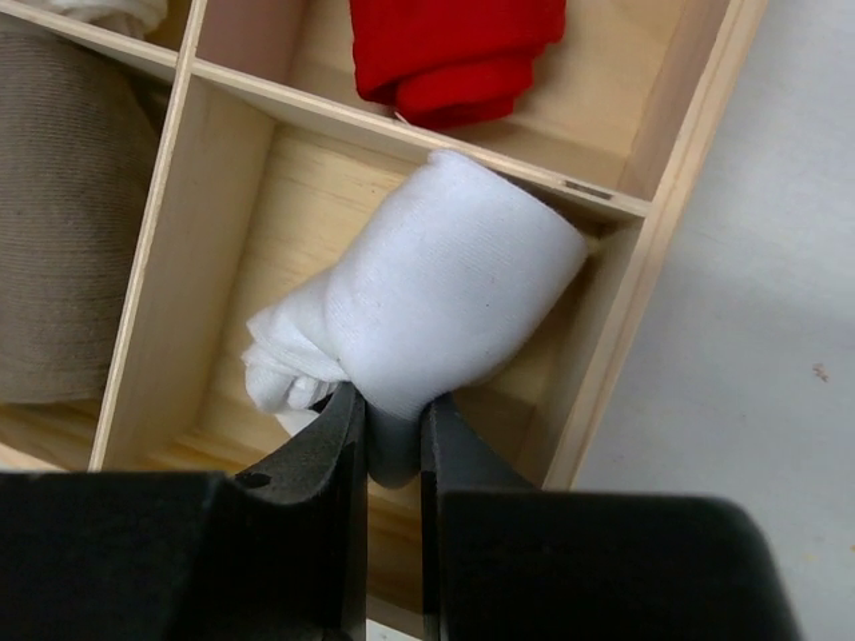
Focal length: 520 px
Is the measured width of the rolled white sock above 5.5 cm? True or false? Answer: false
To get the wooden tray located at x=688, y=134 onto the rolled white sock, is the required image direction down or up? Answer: down
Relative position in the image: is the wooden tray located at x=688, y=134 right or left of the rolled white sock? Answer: right
